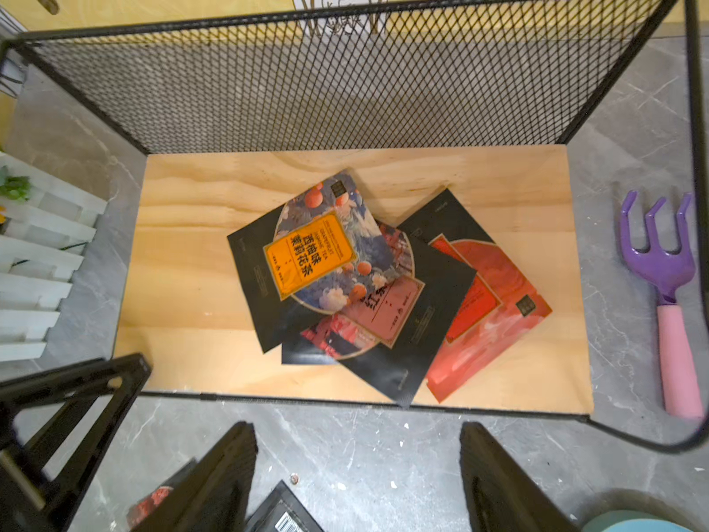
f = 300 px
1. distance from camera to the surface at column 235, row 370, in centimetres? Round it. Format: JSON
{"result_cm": 18}
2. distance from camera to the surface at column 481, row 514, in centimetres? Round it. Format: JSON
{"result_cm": 8}
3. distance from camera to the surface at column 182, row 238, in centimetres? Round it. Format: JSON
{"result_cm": 21}
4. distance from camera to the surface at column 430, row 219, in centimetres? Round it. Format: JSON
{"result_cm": 19}
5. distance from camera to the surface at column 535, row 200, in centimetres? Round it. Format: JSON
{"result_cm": 19}
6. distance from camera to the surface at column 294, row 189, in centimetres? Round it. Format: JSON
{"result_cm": 21}
